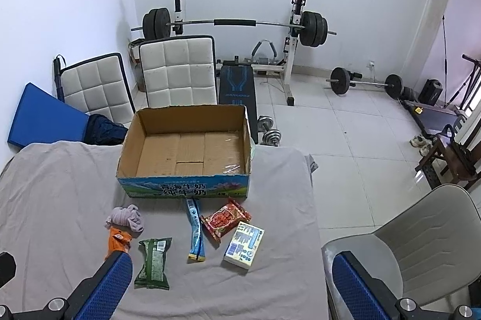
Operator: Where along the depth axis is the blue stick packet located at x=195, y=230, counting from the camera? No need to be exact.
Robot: About 56cm
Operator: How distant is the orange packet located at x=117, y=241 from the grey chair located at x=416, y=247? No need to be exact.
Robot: About 100cm
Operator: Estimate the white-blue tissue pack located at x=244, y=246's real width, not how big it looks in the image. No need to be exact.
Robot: About 6cm
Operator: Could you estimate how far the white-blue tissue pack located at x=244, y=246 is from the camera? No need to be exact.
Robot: About 52cm
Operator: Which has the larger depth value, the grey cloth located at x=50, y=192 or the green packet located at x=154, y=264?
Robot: The grey cloth
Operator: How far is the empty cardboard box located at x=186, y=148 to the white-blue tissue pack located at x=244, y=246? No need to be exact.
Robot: About 35cm
